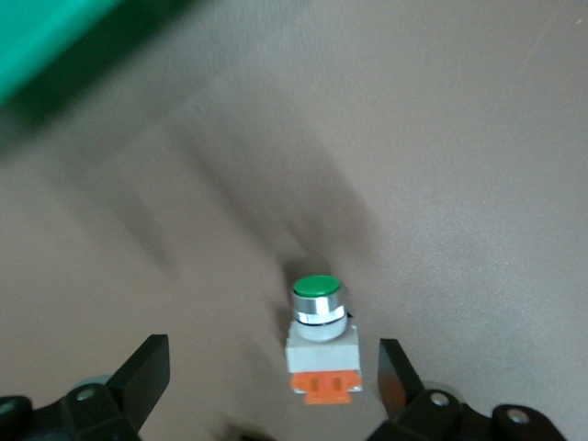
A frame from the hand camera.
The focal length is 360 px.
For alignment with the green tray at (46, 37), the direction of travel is left.
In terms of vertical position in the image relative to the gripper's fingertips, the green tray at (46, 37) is further up.
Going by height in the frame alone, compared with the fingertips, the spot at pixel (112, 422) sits lower.
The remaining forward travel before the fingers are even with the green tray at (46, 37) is 0.6 cm.
